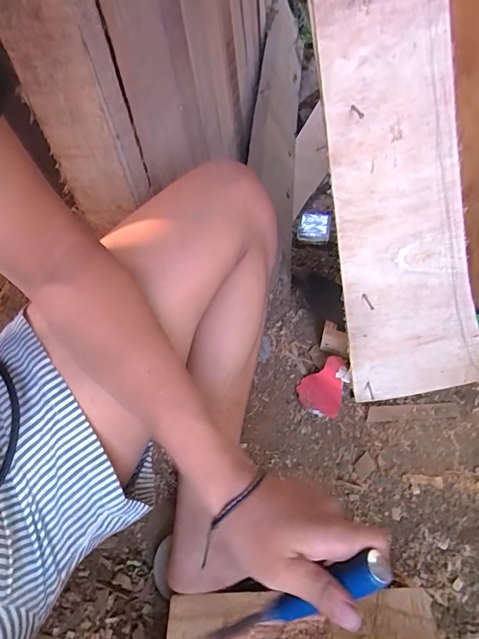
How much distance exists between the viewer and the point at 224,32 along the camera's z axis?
0.811 meters

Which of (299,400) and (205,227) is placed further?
(299,400)

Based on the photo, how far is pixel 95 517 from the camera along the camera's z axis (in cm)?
31.9

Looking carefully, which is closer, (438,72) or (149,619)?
(438,72)

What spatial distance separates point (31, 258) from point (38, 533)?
0.199 meters

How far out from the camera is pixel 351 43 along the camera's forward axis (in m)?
0.364

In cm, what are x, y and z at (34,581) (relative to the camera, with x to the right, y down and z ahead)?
(-14.9, 19.0, 28.5)

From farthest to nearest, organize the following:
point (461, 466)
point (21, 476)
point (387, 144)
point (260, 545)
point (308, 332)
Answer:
point (308, 332) > point (461, 466) > point (387, 144) > point (21, 476) > point (260, 545)

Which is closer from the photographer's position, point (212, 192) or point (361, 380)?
point (212, 192)

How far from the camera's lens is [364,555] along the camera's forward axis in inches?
10.10

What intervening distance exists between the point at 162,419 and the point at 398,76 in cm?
34.8

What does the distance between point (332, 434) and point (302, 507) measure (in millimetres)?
340

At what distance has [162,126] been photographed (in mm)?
569

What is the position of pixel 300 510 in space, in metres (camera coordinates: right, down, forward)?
(0.041, 0.127, 0.265)

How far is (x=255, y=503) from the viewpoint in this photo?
10.56 inches

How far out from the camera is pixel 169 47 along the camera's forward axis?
0.579 metres

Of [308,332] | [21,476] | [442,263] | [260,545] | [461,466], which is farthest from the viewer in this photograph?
[308,332]

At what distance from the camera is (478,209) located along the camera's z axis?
1.898 ft

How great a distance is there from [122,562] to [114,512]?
0.680 feet

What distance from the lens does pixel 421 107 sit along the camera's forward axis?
0.382m

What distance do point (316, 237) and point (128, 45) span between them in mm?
498

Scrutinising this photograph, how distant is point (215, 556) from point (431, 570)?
10.27 inches

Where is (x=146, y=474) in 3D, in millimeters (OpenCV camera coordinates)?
(-94, 156, 404)
